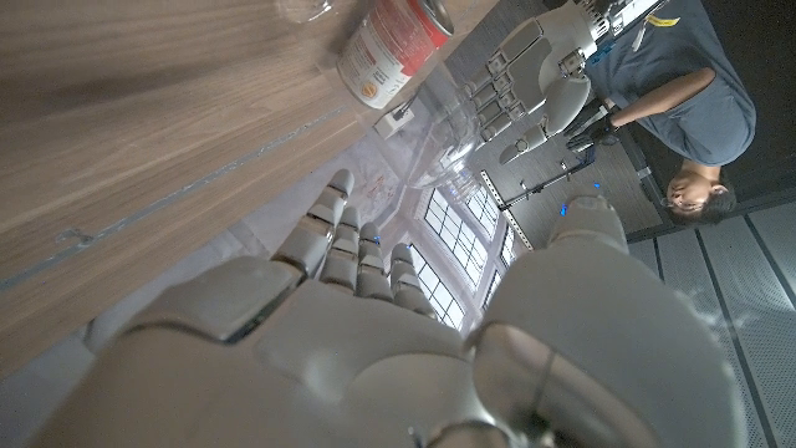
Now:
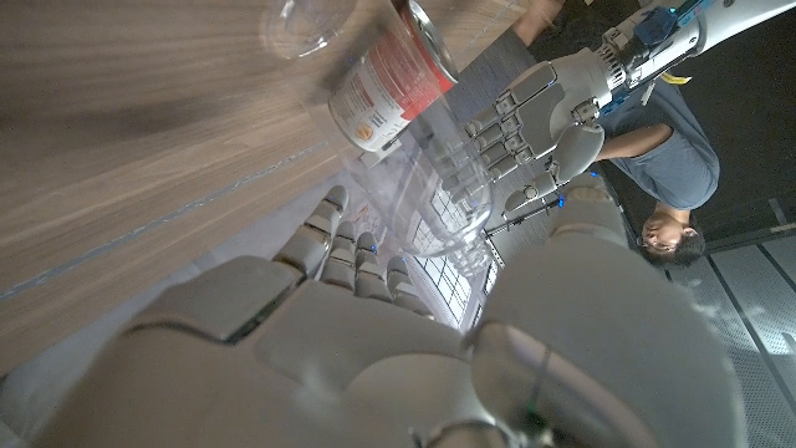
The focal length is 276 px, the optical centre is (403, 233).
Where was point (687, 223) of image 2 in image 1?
[716, 180]
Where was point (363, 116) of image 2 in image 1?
[367, 74]
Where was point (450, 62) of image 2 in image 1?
[446, 16]
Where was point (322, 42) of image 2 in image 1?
[327, 6]
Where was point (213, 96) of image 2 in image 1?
[241, 60]
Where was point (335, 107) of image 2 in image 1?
[342, 68]
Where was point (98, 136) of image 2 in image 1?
[162, 94]
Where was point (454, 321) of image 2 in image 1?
[471, 284]
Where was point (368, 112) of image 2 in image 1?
[372, 70]
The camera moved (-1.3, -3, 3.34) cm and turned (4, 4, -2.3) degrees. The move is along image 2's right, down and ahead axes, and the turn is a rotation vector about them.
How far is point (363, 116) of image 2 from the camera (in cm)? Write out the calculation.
Match in image 1: (367, 74)
Lens distortion: small, but non-square pixels can throw off triangulation
Estimated depth: about 23.6 cm
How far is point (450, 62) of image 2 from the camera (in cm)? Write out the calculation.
Match in image 1: (446, 16)
Lens distortion: small, but non-square pixels can throw off triangulation
Estimated depth: about 23.5 cm
